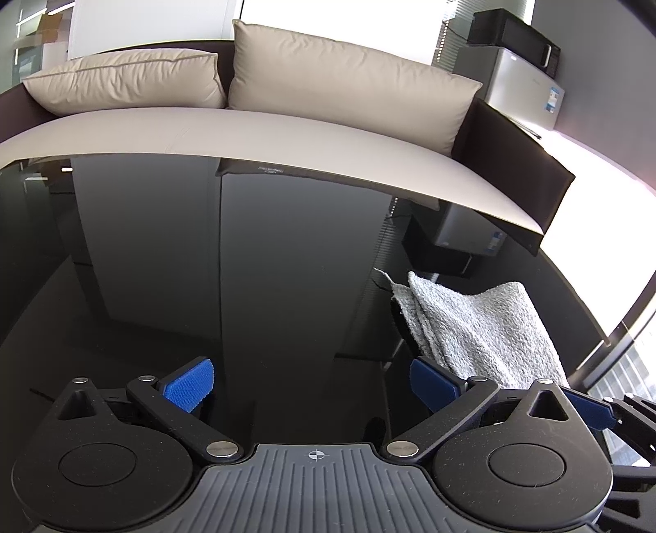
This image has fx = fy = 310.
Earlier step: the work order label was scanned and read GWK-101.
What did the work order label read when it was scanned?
GWK-101
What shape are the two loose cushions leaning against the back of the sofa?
Roughly rectangular
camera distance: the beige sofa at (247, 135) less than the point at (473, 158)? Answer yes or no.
yes
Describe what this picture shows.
A gripper with blue pads is held over a glossy black table with a crumpled grey cloth on it, and a sofa with beige cushions stands behind the table.
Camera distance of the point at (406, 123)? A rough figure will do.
102 centimetres
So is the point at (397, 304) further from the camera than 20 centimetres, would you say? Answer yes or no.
yes
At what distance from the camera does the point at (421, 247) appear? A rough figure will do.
33 centimetres
